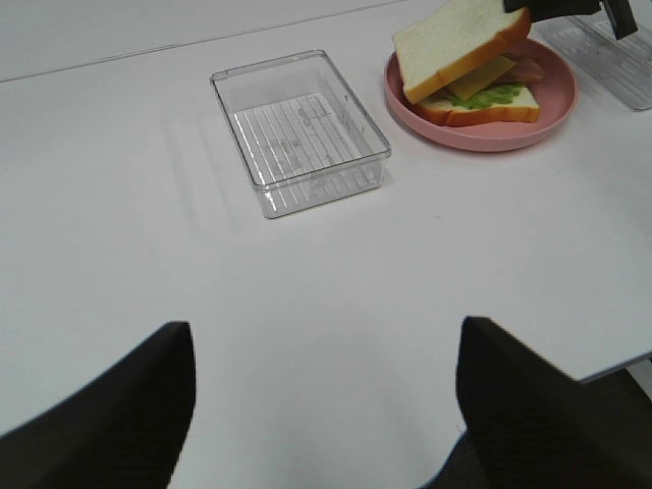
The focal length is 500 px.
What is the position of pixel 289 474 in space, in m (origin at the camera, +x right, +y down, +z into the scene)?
(-0.022, 0.164, 0.330)

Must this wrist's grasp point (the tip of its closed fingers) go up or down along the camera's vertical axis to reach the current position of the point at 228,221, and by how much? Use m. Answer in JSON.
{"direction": "up", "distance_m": 0.032}

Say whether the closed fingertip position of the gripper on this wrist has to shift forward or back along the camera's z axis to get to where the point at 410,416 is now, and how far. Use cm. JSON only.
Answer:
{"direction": "forward", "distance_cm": 23.2}

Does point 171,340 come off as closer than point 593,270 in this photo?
Yes

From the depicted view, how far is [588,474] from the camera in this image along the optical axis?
0.067m

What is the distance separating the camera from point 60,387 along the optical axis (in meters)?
0.372

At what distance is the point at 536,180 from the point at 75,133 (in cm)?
49.2

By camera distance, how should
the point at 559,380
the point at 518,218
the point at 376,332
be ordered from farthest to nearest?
1. the point at 518,218
2. the point at 376,332
3. the point at 559,380

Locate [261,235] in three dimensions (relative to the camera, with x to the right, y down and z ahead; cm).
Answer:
(-5.8, 1.3, 46.2)

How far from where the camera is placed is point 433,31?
1.802 ft

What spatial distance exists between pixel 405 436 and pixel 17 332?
1.017ft

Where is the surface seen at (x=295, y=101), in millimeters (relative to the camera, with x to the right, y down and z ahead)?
(-33, -143, 593)

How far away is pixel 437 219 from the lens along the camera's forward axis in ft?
1.542

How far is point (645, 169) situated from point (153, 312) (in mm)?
486

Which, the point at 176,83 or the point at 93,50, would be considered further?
the point at 93,50

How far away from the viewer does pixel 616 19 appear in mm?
494

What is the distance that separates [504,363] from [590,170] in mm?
480

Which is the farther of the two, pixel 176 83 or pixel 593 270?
pixel 176 83

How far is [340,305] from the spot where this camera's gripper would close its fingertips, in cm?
29.4

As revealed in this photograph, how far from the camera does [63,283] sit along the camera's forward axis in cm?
43.2

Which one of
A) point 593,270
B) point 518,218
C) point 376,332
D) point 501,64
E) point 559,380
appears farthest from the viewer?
point 501,64

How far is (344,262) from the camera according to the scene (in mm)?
440

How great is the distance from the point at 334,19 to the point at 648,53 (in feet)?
1.321

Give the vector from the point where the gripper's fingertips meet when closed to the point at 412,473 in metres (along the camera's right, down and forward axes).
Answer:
(0.057, 0.131, 0.208)

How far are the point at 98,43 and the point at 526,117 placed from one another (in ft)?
1.831

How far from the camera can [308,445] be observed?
341 mm

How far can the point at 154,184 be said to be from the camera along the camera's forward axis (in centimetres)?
50.9
